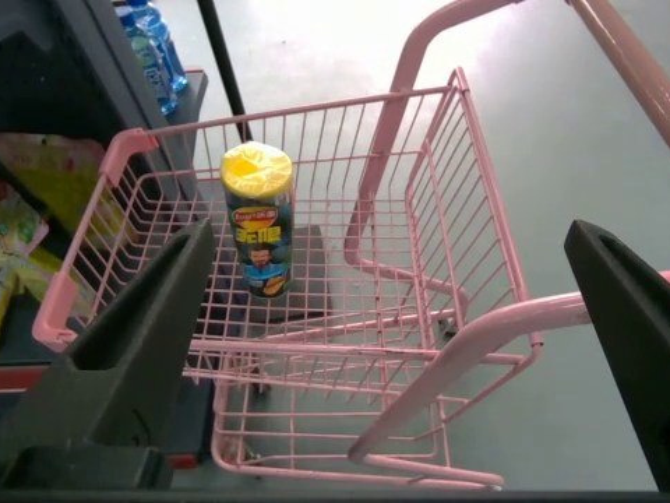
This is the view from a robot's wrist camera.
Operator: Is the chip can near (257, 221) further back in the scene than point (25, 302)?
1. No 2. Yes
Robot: 1.
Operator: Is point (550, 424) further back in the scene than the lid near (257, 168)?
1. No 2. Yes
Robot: 2.
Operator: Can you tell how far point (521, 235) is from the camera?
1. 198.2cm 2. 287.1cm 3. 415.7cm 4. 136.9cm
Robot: 4.
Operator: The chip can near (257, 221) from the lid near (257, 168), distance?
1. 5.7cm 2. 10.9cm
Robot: 1.
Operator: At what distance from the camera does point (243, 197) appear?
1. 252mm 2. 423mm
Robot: 2.
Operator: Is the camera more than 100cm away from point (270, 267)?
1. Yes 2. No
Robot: 2.
